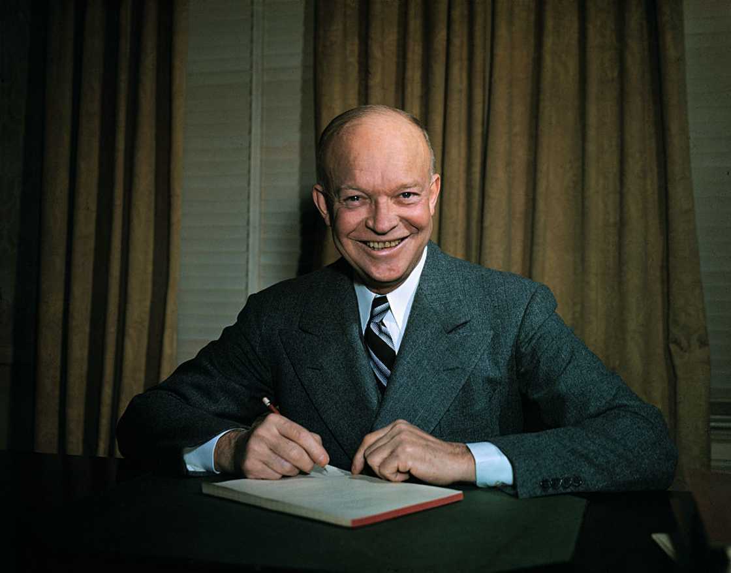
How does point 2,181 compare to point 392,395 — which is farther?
point 2,181

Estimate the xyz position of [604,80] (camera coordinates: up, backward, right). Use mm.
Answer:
(807, -2830, 938)

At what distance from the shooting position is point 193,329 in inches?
137

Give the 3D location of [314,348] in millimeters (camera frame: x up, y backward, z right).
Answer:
(-170, -1973, -140)

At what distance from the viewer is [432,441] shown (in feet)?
4.75

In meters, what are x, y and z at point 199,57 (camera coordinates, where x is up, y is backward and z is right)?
(1.11, -3.48, -0.80)

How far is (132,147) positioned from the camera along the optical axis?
3.39m

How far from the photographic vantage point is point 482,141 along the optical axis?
293 centimetres

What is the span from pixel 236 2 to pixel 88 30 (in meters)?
0.71

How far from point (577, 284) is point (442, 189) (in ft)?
2.18

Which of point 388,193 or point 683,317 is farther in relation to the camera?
point 683,317

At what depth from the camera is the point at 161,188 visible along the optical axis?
338cm

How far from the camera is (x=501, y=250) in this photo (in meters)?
2.89

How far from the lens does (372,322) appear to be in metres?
2.00

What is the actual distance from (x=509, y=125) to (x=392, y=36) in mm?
625

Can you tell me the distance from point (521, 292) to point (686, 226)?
3.70ft

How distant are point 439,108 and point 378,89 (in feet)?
0.91

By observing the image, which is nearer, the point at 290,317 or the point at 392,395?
the point at 392,395

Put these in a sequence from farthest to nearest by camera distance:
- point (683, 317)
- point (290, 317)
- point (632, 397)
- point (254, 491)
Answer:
point (683, 317), point (290, 317), point (632, 397), point (254, 491)

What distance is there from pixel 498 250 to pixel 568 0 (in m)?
1.03

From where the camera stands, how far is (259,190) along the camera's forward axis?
3.40 m

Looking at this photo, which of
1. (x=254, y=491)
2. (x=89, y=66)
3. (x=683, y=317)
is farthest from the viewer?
(x=89, y=66)

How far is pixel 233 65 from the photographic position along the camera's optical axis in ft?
11.3
